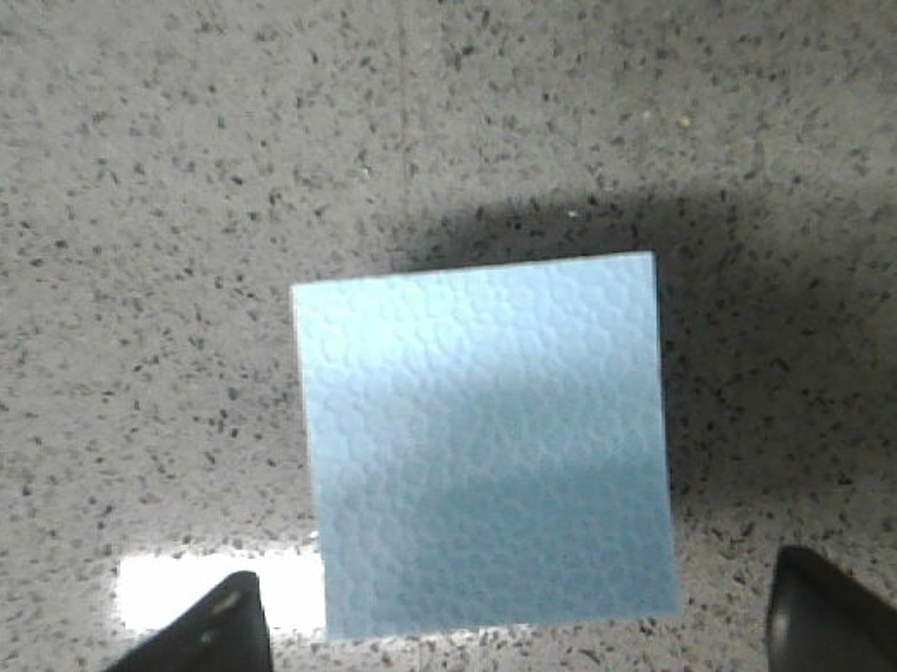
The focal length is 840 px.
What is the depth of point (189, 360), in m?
0.203
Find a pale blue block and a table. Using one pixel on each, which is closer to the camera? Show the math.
Pale blue block: pixel (487, 447), depth ≈ 14.2 cm
Table: pixel (861, 155), depth ≈ 19.4 cm
Comparison: 14.2 < 19.4
Answer: pale blue block
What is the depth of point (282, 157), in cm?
20.0
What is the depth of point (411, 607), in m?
0.143
